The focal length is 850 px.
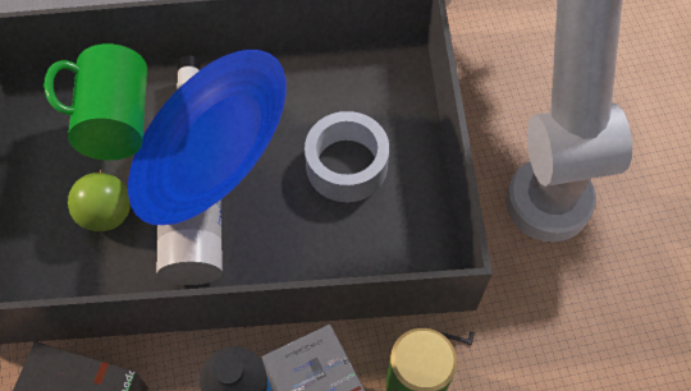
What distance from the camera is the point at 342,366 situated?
2.548 feet

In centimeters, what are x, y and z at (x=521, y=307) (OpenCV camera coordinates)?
(20.5, 13.1, 101.0)

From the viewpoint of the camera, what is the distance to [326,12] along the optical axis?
1.105 metres

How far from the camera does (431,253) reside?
1.036m

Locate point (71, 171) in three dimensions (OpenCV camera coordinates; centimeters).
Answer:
(-35.8, -3.1, 108.4)

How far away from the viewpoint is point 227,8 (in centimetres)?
107.8

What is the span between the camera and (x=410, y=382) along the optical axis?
84.7 centimetres

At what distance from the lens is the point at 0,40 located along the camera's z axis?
1.090 metres

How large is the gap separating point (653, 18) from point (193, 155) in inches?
26.15

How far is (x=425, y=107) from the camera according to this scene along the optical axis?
112.8 cm

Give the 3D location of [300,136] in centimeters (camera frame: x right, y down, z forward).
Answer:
(-6.0, -7.8, 110.8)

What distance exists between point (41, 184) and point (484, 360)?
595 millimetres

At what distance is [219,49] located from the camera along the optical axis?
45.42 inches

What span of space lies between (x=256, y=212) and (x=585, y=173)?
0.394 meters

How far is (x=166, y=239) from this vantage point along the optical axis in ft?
3.172
